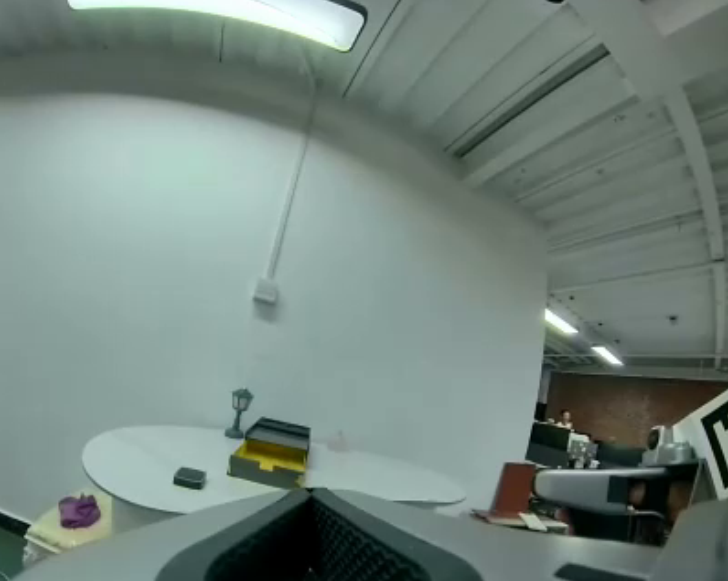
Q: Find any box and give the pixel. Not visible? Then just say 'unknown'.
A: column 271, row 454
